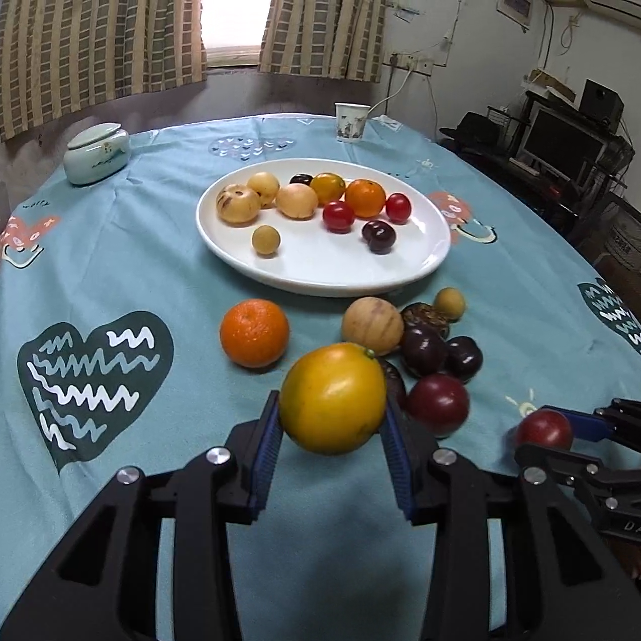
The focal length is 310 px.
Prompt: How much distance separates the camera from the paper cup near column 351, row 122? I need it in mm.
Response: approx. 533 millimetres

Prompt: please estimate depth for the yellow-orange citrus fruit near column 333, row 397
I need it in mm.
Response: approx. 93 millimetres

Prompt: What is the direct line distance between the white oval plate near column 331, row 267 and the yellow-orange citrus fruit near column 333, row 397? I need it in mm.
Response: approx. 190 millimetres

Prompt: What is the depth value of the white oval plate near column 331, row 267? I need it in mm.
Response: approx. 270 millimetres

Prompt: Which is more close to camera, the red plum near column 439, row 402 or the pale green lidded jar near column 97, row 154?
Response: the red plum

Prompt: The yellow-orange citrus fruit near column 333, row 397 width? I need it in mm.
Response: approx. 37 millimetres

Prompt: Tell me the distance from the viewpoint to the tan round fruit near column 372, row 326. I need it in mm.
Response: approx. 196 millimetres

